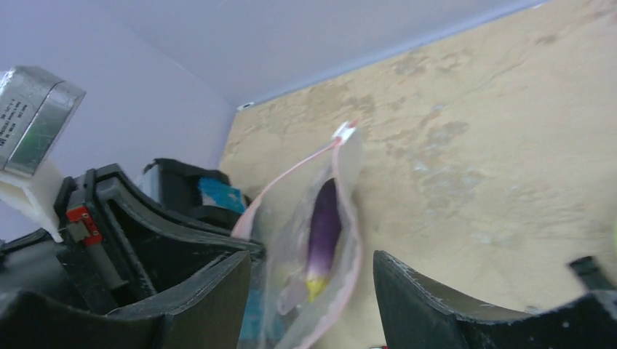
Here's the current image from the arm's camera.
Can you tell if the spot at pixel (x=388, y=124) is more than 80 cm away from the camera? no
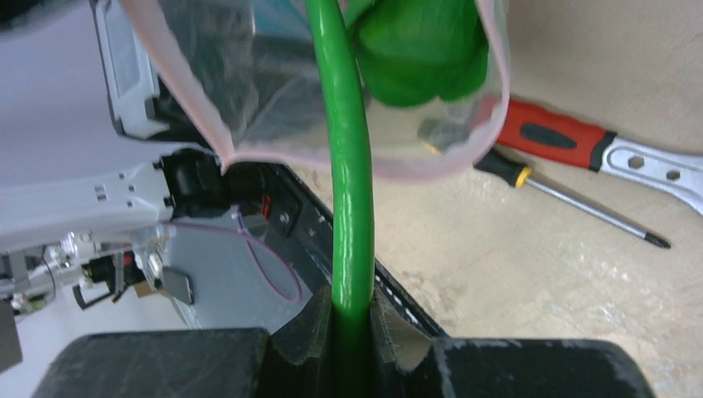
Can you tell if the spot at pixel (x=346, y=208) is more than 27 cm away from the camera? no
